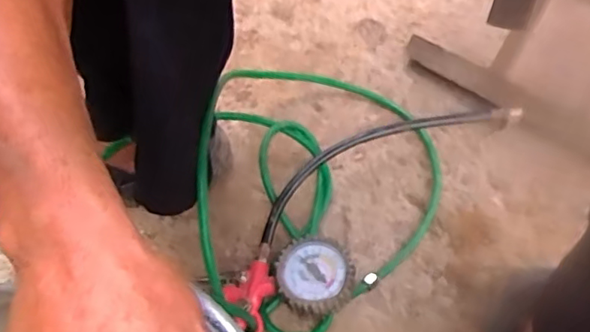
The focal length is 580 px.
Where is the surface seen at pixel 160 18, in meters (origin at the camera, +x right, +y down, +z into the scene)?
(-0.081, -0.087, 0.361)

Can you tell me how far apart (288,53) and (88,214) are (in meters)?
0.54

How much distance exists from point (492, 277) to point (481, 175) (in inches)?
4.73

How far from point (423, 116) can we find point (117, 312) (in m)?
0.52

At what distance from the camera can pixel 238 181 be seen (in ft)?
2.09

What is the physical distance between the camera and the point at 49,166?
0.24 m

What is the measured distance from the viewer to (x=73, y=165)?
239 mm

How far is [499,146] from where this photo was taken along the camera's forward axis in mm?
644

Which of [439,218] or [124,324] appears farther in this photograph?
[439,218]

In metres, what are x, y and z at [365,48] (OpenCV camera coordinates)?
(0.088, -0.144, 0.747)

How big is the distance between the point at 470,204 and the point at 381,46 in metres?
0.25

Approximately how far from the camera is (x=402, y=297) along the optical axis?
0.55 meters

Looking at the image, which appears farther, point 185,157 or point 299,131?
point 299,131

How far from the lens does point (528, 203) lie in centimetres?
60.6

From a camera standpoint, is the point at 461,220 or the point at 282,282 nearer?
the point at 282,282

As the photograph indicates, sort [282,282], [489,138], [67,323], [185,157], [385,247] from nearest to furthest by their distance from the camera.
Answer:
[67,323]
[185,157]
[282,282]
[385,247]
[489,138]

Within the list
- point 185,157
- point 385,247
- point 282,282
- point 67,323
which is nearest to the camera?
point 67,323

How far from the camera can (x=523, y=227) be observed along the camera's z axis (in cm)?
59.1

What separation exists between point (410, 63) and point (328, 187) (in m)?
0.22

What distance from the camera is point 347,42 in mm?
754

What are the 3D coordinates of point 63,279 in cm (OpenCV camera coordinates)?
(-9.7, 4.8, 23.8)

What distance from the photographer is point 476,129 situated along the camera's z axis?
65.9 cm

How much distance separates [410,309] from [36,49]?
0.41 m
